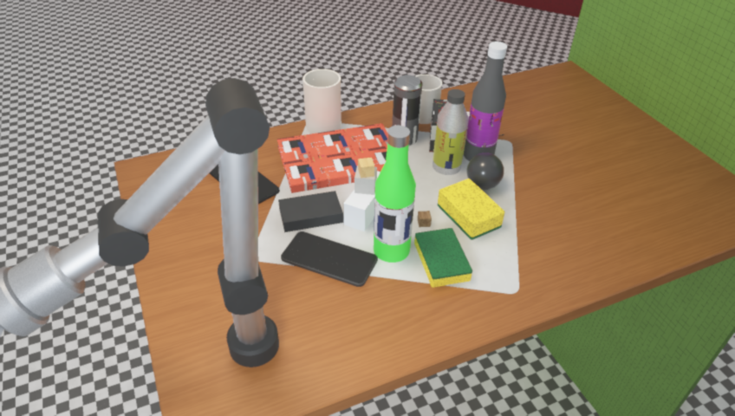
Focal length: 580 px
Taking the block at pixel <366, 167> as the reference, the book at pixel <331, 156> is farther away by 6.4 inches.
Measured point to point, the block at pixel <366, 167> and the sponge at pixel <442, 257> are 7.4 inches apart.
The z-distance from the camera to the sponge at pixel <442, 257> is 35.6 inches.
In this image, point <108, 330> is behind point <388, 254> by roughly 39.5 inches.
